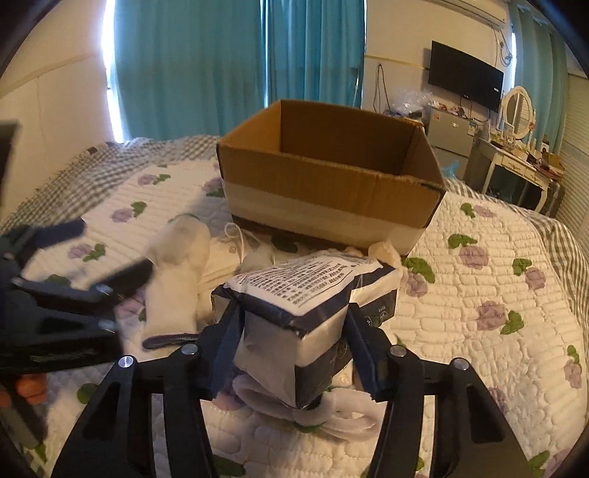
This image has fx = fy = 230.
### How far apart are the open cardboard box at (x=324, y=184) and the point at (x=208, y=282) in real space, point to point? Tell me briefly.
About 14.6 cm, straight-line.

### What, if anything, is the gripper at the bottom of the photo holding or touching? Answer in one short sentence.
It is holding a white and dark plastic package with printed text on it.

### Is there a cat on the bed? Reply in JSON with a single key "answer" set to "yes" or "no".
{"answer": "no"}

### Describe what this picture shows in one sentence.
Black gripper jaws hold a plastic package over a bed with a floral quilt, where an open cardboard box and some pale cloth items lie, with blue-green curtains and a television in the background.

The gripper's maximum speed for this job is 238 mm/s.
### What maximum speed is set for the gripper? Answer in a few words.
238 mm/s

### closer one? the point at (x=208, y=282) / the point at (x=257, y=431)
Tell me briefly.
I'd say the point at (x=257, y=431).

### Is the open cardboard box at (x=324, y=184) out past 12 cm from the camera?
yes

